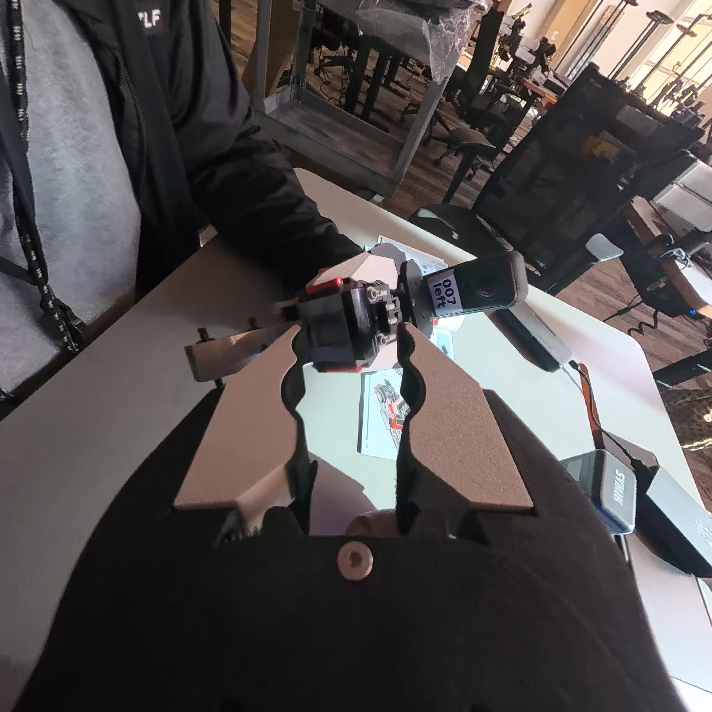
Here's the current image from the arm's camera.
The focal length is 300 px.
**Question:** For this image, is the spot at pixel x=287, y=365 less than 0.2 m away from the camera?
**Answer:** Yep

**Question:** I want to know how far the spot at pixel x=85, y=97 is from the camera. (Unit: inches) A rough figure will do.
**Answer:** About 8 in

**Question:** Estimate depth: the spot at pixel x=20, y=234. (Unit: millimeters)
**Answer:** About 196 mm

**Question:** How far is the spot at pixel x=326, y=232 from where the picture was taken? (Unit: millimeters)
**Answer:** About 363 mm

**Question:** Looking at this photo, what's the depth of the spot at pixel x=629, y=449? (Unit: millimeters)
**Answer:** About 429 mm

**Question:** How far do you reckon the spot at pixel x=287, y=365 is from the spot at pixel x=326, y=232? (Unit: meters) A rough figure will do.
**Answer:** About 0.30 m

